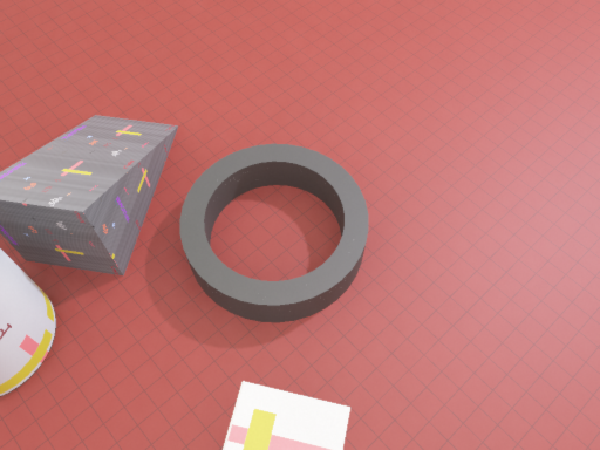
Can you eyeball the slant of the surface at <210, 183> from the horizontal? Approximately 1°
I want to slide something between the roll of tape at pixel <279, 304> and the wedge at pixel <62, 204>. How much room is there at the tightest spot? Approximately 2.8 cm
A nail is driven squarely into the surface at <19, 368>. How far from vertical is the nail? Approximately 90°
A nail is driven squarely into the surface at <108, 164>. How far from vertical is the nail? Approximately 31°
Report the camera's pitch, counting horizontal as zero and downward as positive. Approximately 59°
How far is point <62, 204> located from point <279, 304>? Approximately 11.2 cm
